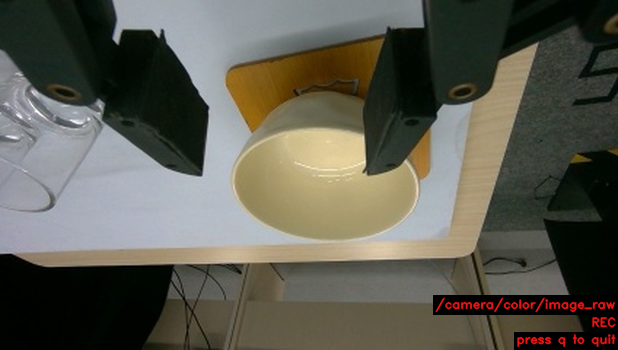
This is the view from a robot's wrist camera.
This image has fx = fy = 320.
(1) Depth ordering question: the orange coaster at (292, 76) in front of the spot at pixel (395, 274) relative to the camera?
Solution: yes
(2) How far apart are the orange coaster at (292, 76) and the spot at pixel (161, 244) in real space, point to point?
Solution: The estimated distance from the spot at pixel (161, 244) to the orange coaster at (292, 76) is 0.35 m.
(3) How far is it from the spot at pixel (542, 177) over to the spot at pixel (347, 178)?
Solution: The distance separating the spot at pixel (542, 177) and the spot at pixel (347, 178) is roughly 1.29 m.
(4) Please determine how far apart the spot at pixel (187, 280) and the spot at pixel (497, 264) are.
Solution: The distance separating the spot at pixel (187, 280) and the spot at pixel (497, 264) is roughly 2.06 m.
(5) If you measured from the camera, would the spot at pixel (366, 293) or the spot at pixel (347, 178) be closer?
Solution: When the spot at pixel (366, 293) and the spot at pixel (347, 178) are compared by distance to the camera, the closer is the spot at pixel (347, 178).
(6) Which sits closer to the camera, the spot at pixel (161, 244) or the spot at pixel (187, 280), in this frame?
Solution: Of the spot at pixel (161, 244) and the spot at pixel (187, 280), the one in front from the camera's view is the spot at pixel (161, 244).
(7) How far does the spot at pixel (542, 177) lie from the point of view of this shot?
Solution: The camera sees the spot at pixel (542, 177) at a depth of 1.21 m.
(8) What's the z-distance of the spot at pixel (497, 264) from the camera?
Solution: From the viewpoint of this photo, the spot at pixel (497, 264) is 1.81 m away.
